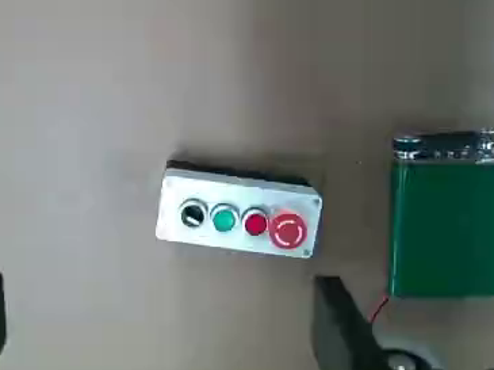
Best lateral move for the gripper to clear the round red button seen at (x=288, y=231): left.
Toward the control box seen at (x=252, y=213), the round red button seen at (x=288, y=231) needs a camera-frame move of 0.036 m left, 0.016 m up and 0.010 m forward.
